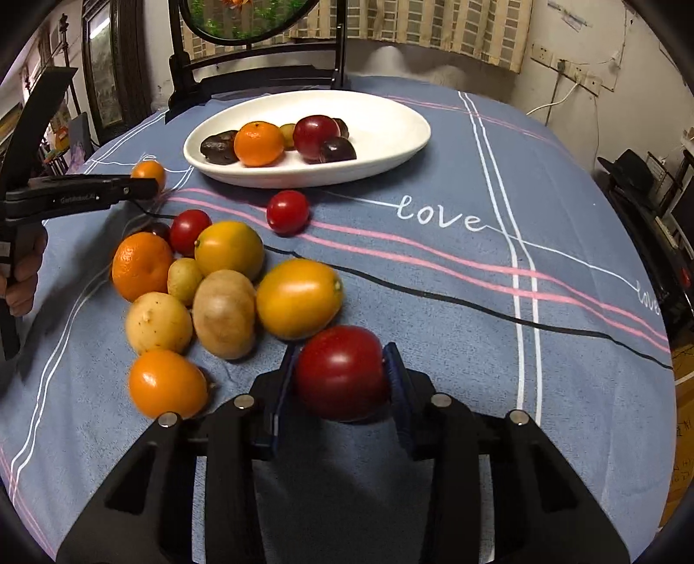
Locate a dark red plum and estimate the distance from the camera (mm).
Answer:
[343, 372], 92 mm

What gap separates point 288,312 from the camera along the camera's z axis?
4.27 inches

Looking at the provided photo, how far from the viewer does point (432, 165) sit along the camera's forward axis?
22.6cm

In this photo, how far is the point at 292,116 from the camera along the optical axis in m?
0.298

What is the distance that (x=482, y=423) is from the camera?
0.228ft

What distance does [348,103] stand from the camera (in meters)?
0.300

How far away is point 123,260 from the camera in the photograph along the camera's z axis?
116 mm

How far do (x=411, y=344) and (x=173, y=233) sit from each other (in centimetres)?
16.4

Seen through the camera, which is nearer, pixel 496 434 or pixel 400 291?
pixel 496 434

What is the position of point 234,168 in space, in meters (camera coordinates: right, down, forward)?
(-0.076, -0.079, 0.162)

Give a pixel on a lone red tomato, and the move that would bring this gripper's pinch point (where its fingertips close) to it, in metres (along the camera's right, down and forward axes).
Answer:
(287,211), offset (-0.037, -0.082, 0.035)

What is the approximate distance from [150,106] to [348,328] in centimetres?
174.0

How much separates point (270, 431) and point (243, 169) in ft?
0.524

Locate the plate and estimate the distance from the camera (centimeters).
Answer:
[390,126], 26.7 centimeters

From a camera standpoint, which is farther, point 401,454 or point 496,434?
point 401,454

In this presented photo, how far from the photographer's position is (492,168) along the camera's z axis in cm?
22.7

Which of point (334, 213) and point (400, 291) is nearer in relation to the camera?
point (400, 291)

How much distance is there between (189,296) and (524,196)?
11.07 inches

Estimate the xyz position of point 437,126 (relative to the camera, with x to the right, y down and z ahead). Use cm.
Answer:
(12.1, -20.1, 28.2)

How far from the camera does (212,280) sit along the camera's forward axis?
0.362ft
